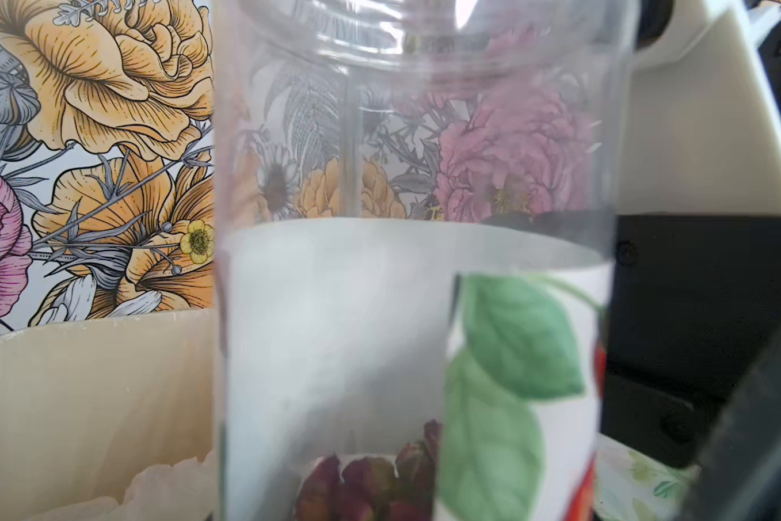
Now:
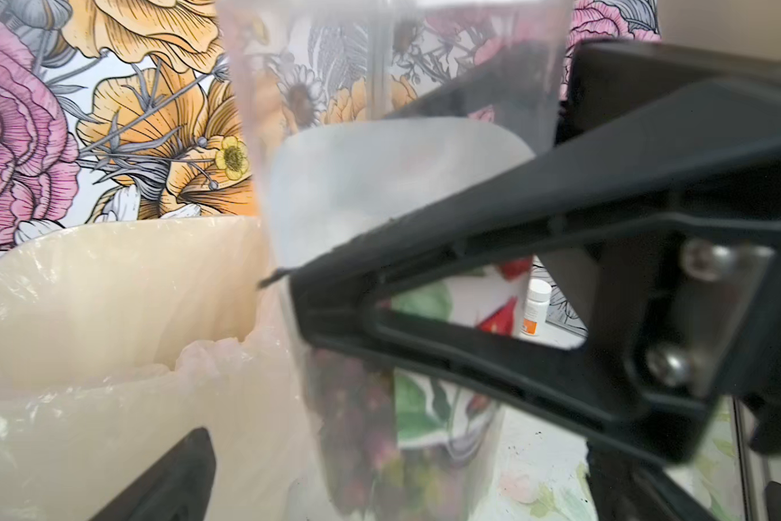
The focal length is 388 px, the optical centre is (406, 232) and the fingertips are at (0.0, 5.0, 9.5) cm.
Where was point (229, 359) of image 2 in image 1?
[186, 486]
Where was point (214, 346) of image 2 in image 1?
[171, 472]
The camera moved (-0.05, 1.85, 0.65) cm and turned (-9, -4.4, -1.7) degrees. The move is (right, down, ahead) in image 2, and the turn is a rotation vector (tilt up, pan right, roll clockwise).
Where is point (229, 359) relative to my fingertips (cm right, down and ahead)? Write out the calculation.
Match in image 1: (186, 486)
Lens distortion: small, but non-square pixels can throw off triangulation
Estimated depth: about 21.0 cm
Right of the camera: about -9.6 cm
Down from the camera: about 6.5 cm
From the fingertips = (right, down, depth) - fingertips = (-9.6, 6.5, 21.0) - (0.0, 5.0, 9.5) = (-9.6, 1.5, 11.5) cm
Is that point where the fingertips would close? no
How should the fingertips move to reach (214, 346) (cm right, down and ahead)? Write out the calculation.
Match in image 1: (171, 472)
Lens distortion: small, but non-square pixels can throw off triangulation
Estimated depth: about 21.4 cm
Right of the camera: about -10.5 cm
Down from the camera: about 5.9 cm
From the fingertips = (right, down, depth) - fingertips = (-10.5, 5.9, 21.4) - (0.0, 5.0, 9.5) = (-10.5, 0.9, 11.9) cm
Is that point where the fingertips would close? no
